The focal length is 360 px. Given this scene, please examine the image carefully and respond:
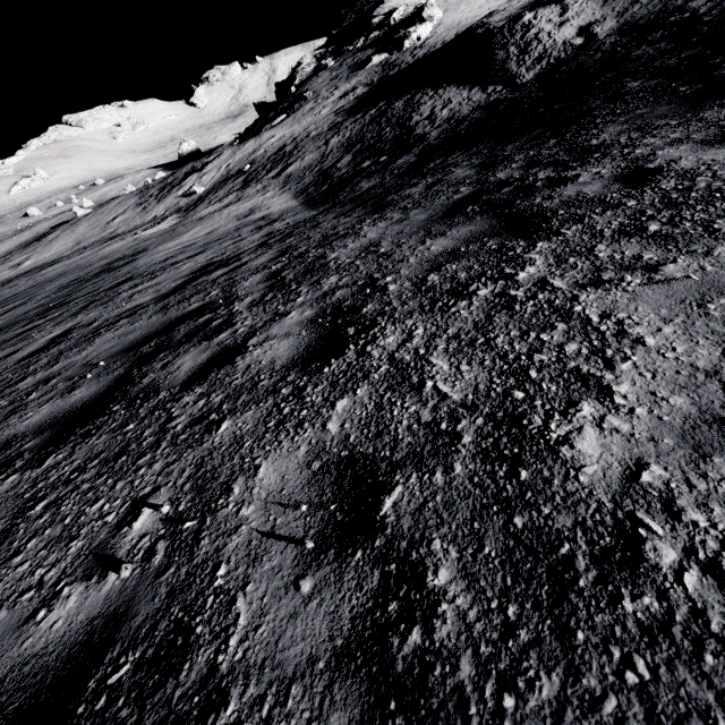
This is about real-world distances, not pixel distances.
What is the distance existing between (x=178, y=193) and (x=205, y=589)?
3425 cm

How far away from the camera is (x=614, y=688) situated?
769 mm

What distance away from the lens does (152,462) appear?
6.62ft

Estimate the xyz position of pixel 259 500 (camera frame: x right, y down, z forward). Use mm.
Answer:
(-433, 581, 1529)

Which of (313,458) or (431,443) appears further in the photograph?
(313,458)

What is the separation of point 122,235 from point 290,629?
2937cm

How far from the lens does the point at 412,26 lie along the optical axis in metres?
38.5

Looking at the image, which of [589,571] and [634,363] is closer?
[589,571]

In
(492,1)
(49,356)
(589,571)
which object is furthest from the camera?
(492,1)

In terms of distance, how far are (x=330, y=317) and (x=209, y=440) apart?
1382 mm

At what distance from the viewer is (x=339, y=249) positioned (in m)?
5.03

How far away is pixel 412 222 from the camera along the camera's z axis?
4938mm

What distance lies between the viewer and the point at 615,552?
0.97m

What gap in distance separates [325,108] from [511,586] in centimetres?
3796

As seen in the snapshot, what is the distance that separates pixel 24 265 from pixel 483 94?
1386 inches

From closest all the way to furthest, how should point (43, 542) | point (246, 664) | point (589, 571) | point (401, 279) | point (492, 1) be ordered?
point (589, 571), point (246, 664), point (43, 542), point (401, 279), point (492, 1)

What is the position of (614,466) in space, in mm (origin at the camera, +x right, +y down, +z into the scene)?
(809, 333, 1164)

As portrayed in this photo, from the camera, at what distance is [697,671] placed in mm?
752

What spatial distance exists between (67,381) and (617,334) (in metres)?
4.91

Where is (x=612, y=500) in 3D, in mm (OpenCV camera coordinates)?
(745, 410, 1081)

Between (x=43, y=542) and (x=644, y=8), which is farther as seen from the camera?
(x=644, y=8)

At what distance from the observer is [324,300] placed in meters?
3.39

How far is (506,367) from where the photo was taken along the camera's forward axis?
1723 mm
